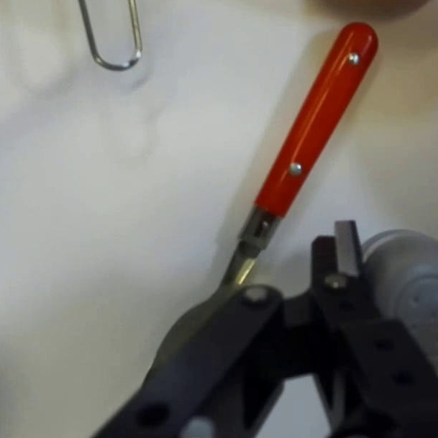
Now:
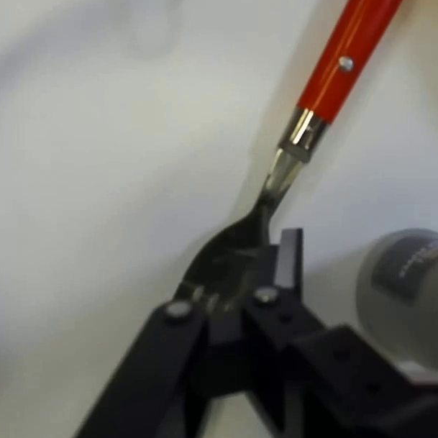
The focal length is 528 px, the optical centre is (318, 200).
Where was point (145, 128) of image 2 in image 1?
[126, 224]
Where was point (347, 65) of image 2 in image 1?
[296, 169]
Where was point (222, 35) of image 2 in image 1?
[191, 144]
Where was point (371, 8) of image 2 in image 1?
[316, 121]
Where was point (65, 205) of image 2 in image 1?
[59, 290]
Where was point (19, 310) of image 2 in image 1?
[21, 378]
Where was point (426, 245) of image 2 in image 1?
hidden
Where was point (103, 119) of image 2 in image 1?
[91, 217]
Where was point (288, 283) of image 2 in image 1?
on the gripper
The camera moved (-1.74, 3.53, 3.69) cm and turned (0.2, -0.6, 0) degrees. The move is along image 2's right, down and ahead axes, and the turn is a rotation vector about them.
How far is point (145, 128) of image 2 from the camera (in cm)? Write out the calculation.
In image 1: (126, 224)
Lens distortion: small
Corrected for the turn = (126, 224) rotated by (-0.2, 0.6, 0) degrees = (132, 226)
Disparity in y = 226 − 128 = 98 px
Pixels from centre = 226 − 200 = 26 px
Depth = (focal length × move down − pixels from centre × move ahead) / disparity = (528 × 3.53 − 26 × 3.69) / 98 = (1863.84 − 95.94) / 98 = 1767.9 / 98 = 18.0 cm
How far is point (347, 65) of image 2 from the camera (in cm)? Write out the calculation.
In image 1: (296, 169)
Lens distortion: small
Corrected for the turn = (296, 169) rotated by (-0.2, 0.6, 0) degrees = (302, 171)
Disparity in y = 171 − 65 = 106 px
Pixels from centre = 171 − 200 = -29 px
Depth = (focal length × move down − pixels from centre × move ahead) / disparity = (528 × 3.53 − (-29) × 3.69) / 106 = (1863.84 − (-107.01)) / 106 = 1970.85 / 106 = 18.6 cm
